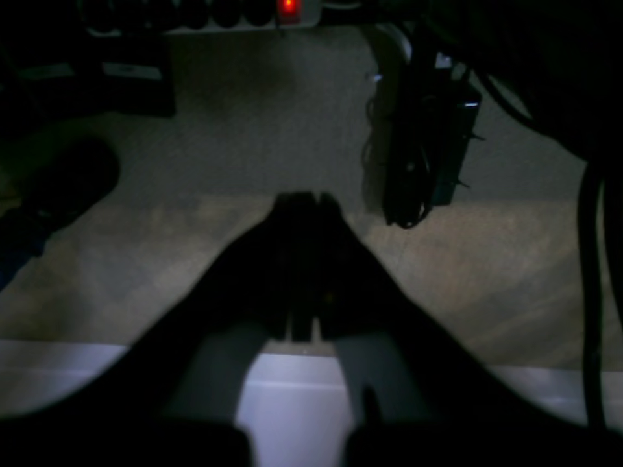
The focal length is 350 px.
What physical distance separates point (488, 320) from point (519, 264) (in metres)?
0.187

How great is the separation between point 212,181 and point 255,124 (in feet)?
0.490

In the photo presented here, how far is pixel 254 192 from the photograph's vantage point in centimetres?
67.6

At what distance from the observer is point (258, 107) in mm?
568

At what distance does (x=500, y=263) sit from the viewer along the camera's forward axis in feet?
2.546

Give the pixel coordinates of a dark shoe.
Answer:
(71,178)

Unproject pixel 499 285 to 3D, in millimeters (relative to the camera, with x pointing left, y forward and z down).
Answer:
(-428, 819, 118)

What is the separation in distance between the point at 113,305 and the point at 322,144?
0.720 metres

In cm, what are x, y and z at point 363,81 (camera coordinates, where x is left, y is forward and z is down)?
(-7.7, 53.1, -22.7)

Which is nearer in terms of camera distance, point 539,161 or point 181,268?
point 539,161

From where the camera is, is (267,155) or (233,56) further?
(267,155)

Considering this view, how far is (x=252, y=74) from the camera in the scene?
0.533m

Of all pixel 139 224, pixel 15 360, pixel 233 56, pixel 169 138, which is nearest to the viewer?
pixel 233 56

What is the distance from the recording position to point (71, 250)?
0.793m

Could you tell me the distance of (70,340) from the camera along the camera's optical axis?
102.9 centimetres

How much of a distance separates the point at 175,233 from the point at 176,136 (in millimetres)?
229

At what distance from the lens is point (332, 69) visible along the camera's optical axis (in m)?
0.522

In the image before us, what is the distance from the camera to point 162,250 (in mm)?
786
